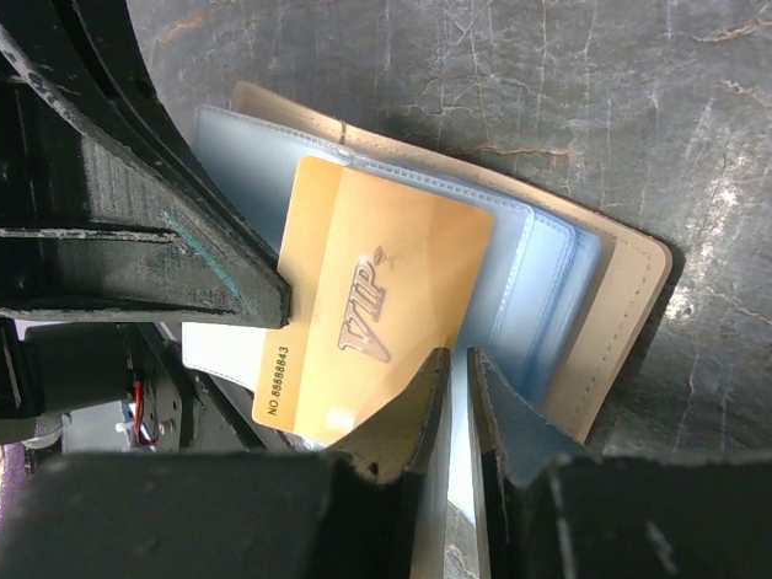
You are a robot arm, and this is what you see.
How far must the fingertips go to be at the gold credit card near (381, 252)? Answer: Measured from the fingertips, the gold credit card near (381, 252) is 37 mm away.
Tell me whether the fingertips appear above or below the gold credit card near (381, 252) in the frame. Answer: In the frame, the fingertips are below the gold credit card near (381, 252).
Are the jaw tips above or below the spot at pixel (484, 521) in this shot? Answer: The jaw tips appear above the spot at pixel (484, 521) in the shot.
